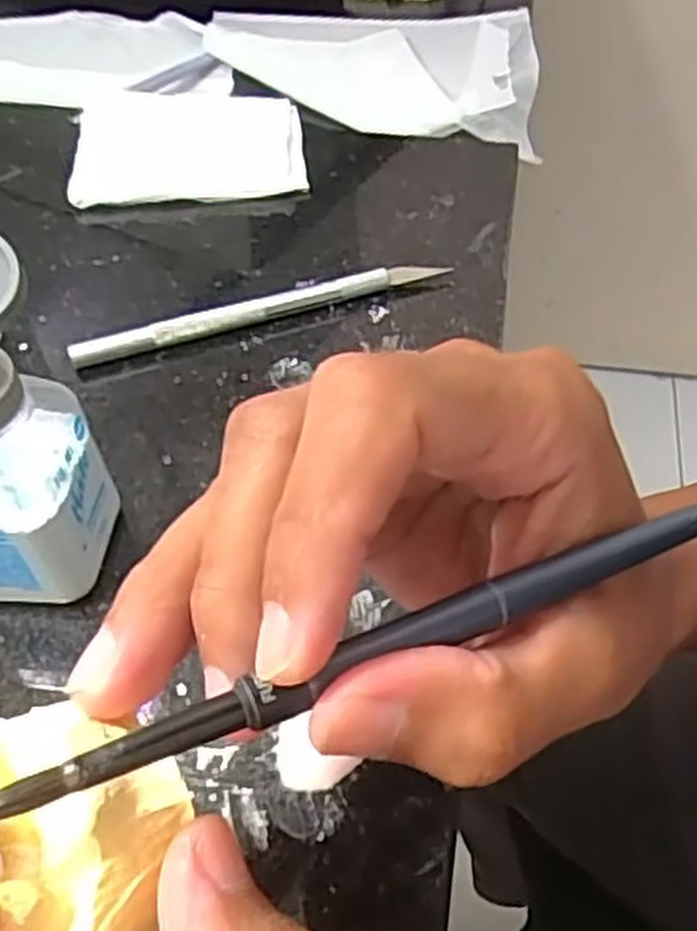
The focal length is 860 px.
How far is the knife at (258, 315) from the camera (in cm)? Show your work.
Edges: (70, 361), (440, 267)
Real size parallel to the image plane ≈ 13.8 cm
Apparent size = √((440 − 70)² + (361 − 267)²) = 382 px
Distance = focal length × real size ÷ apparent size = 860 × 13.8 ÷ 382 = 31.1 cm
